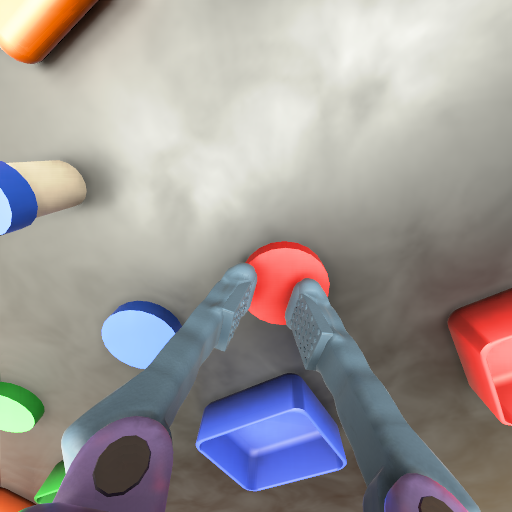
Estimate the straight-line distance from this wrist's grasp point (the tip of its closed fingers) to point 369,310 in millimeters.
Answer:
69

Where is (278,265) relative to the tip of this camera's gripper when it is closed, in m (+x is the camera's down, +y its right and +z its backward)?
(-0.016, 0.004, 0.003)

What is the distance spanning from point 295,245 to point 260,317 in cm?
5.0

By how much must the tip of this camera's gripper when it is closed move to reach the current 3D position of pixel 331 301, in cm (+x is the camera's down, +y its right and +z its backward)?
(0.8, 3.9, -1.7)

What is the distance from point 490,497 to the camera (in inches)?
9.50

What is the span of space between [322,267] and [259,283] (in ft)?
0.119

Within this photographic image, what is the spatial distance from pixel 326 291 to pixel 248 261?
48 millimetres

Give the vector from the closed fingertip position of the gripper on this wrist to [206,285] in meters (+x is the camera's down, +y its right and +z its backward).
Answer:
(-0.003, -0.040, -0.016)

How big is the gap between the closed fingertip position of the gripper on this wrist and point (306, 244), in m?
0.034

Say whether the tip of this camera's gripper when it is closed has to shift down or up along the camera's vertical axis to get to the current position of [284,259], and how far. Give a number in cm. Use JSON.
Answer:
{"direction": "up", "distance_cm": 1.9}

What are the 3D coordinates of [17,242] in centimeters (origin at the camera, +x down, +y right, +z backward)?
(-0.8, -14.4, -14.2)

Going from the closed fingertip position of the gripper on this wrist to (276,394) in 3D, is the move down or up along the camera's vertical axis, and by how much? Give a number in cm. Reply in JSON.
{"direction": "down", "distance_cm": 7.5}

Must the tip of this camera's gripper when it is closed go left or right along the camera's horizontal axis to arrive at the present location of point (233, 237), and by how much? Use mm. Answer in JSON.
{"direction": "left", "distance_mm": 22}

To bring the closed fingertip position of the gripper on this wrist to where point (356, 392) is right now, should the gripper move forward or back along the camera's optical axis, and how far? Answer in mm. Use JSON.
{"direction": "back", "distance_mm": 57}

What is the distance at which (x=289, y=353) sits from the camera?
0.171m

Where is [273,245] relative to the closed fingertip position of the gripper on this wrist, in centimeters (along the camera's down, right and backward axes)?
(-2.7, 0.1, 0.2)

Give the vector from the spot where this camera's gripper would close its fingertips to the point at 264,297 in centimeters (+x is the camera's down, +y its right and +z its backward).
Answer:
(0.3, -0.4, -0.6)

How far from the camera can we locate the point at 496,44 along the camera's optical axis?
0.096m

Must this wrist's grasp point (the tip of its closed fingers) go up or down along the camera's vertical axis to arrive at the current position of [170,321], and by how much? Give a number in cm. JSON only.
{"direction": "down", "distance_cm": 2.2}

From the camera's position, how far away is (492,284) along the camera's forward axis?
0.141m
